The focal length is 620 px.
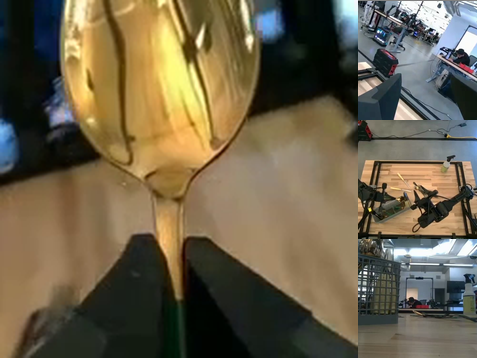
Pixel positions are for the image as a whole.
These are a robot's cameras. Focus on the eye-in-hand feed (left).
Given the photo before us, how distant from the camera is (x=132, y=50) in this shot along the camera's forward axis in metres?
0.104

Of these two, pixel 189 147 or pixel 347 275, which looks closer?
pixel 189 147

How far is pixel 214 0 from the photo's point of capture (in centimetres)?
10.7

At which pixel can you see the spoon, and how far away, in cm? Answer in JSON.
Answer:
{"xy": [160, 57], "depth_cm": 10.4}

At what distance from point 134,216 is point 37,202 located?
0.133 meters

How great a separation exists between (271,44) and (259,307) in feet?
2.772

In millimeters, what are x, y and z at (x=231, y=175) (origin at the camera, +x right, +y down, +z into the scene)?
(55, -3, 700)

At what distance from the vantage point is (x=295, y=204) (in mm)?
640

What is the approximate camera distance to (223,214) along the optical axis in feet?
2.130

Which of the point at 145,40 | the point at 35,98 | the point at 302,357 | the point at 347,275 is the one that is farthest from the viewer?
the point at 35,98

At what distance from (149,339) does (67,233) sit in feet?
2.018

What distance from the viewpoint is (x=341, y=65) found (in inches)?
30.80

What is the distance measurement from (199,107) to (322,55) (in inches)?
27.43

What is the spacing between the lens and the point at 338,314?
520 millimetres

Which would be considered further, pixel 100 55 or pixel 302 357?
pixel 100 55

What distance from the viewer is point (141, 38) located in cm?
10.4

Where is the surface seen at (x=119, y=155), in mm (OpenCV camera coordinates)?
(-11, -4, 108)

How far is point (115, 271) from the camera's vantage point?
89mm
